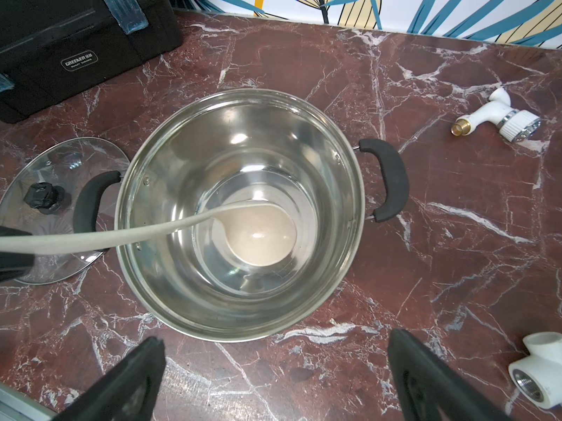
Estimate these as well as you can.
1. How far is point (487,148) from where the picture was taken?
14.6 in
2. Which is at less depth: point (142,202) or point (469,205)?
Point (142,202)
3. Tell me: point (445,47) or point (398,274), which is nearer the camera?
Point (398,274)
